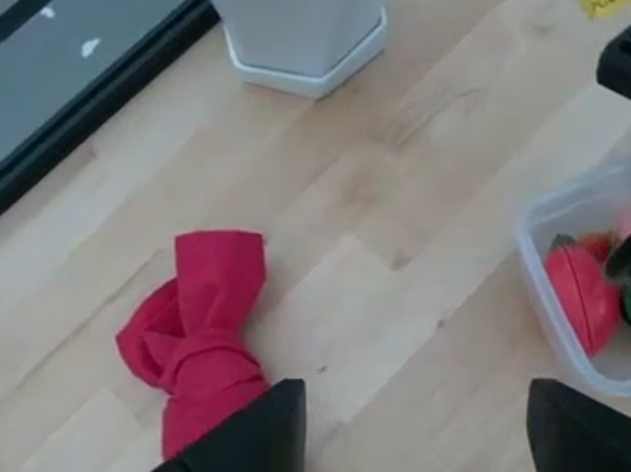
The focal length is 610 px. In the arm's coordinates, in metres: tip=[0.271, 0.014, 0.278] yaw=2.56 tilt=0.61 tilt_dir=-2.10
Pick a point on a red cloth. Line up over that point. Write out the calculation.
Red cloth: at (182, 347)
Where the gripper would land: (403, 452)
Error right in the picture ≈ -0.132 m
Error up in the picture ≈ 0.060 m
Picture right, in the arm's axes = (cos(yaw), sin(yaw)) = (cos(2.56), sin(2.56)) = (-0.836, 0.549)
Picture up, in the arm's axes = (-sin(yaw), cos(yaw)) = (-0.549, -0.836)
Move = error right × picture right + error up × picture up = -0.132 × (-0.836, 0.549) + 0.060 × (-0.549, -0.836) = (0.077, -0.123) m
Goal = tip + move = (0.271, 0.014) + (0.077, -0.123) = (0.348, -0.109) m
Length of the move = √(0.077² + (-0.123)²) = 0.145 m
Lined up to begin with (within 0.02 m)? 0.145 ≥ 0.02, so no
